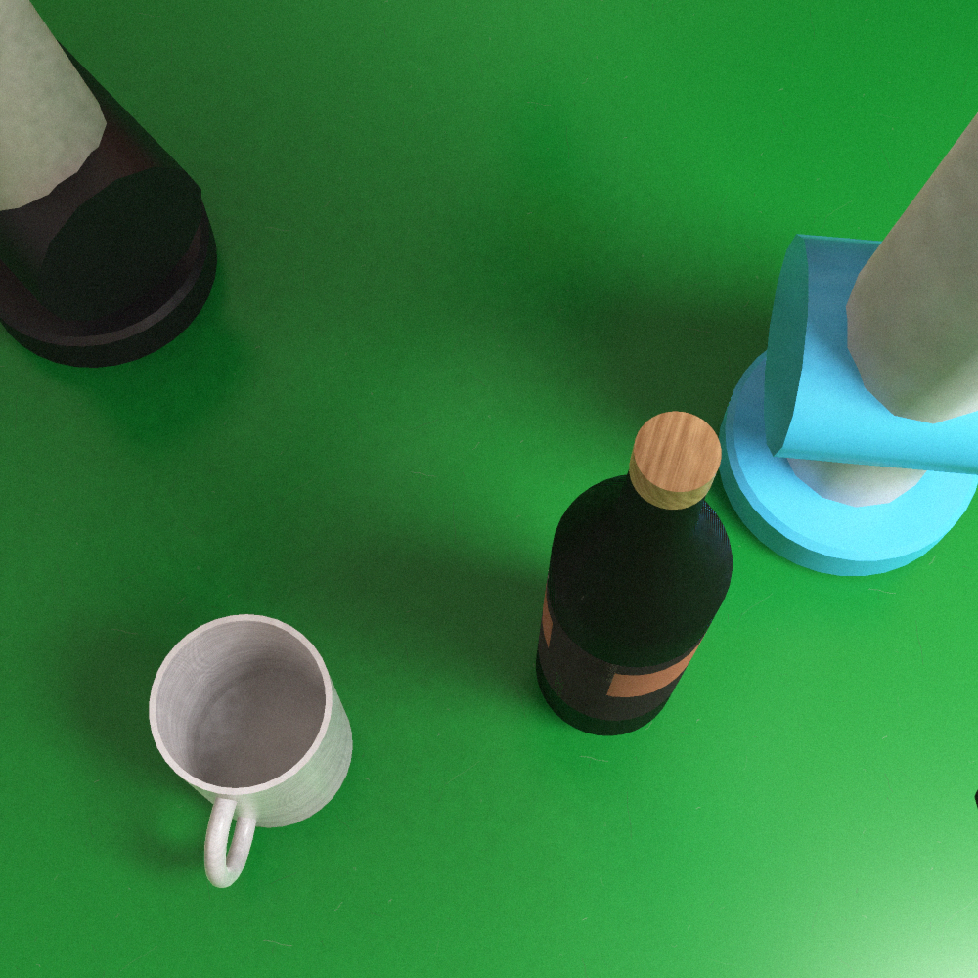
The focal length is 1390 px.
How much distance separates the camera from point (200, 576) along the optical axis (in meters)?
0.775

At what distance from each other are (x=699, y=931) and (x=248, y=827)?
9.21 inches

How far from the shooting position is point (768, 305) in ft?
2.752

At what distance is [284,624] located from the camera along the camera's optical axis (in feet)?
2.147

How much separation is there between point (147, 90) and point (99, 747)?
42.2 cm

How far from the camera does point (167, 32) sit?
0.910 m

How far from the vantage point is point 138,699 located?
75.0 centimetres

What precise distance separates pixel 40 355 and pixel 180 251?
11.0 centimetres

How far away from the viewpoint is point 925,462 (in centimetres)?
66.2

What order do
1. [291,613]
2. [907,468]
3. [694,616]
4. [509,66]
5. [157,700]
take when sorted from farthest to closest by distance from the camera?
1. [509,66]
2. [291,613]
3. [907,468]
4. [157,700]
5. [694,616]

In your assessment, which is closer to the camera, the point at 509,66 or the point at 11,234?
the point at 11,234

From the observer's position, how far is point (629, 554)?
0.535 metres

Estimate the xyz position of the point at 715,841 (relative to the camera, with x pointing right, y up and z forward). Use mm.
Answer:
(118, -183, 724)

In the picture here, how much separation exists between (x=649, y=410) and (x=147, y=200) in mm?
304

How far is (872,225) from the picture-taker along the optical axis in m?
0.859

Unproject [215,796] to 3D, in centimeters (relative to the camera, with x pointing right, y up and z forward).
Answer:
(-12.6, -14.1, 64.1)

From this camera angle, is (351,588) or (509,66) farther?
(509,66)
